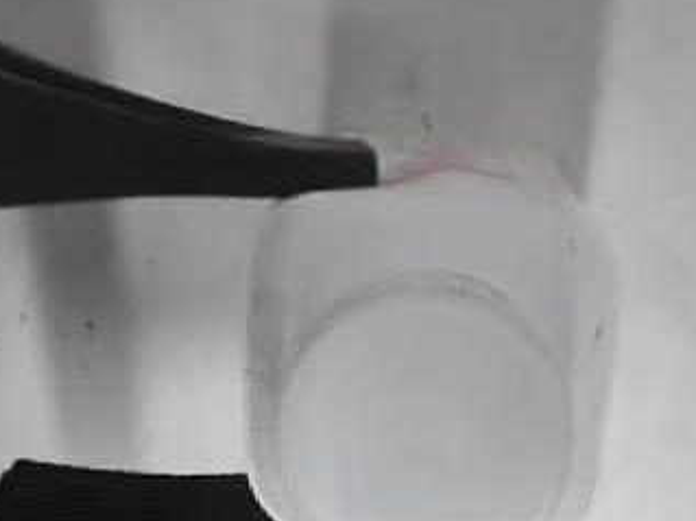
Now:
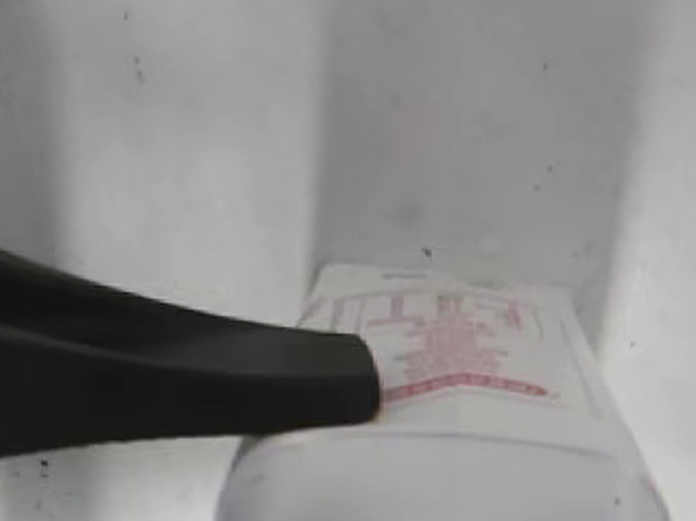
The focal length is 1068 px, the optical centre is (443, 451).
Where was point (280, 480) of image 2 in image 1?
[299, 225]
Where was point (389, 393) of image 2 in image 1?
[387, 181]
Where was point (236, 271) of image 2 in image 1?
hidden
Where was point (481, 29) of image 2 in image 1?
out of view
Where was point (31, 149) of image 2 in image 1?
[82, 33]
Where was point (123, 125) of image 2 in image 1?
[161, 10]
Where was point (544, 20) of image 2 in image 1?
out of view
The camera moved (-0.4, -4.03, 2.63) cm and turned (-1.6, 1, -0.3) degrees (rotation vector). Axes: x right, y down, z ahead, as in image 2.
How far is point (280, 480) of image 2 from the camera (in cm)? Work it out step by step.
Match in image 1: (299, 225)
Lens distortion: small
Corrected for the turn = (299, 225) rotated by (1.6, -1, 0.3) degrees = (280, 192)
Parallax in y = 192 - 480 = -288 px
Pixels from centre = 192 - 451 = -259 px
Depth = (focal length * move down - pixels from centre * move ahead) / parallax = (1068 * (-4.03) - (-259) * 2.63) / (-288) = (-4304.04 - (-681.17)) / (-288) = -3622.87 / (-288) = 12.6 cm
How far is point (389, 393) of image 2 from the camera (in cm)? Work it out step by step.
Match in image 1: (387, 181)
Lens distortion: small
Corrected for the turn = (387, 181) rotated by (1.6, -1, 0.3) degrees = (369, 148)
Parallax in y = 148 - 393 = -245 px
Pixels from centre = 148 - 451 = -303 px
Depth = (focal length * move down - pixels from centre * move ahead) / parallax = (1068 * (-4.03) - (-303) * 2.63) / (-245) = (-4304.04 - (-796.89)) / (-245) = -3507.15 / (-245) = 14.3 cm
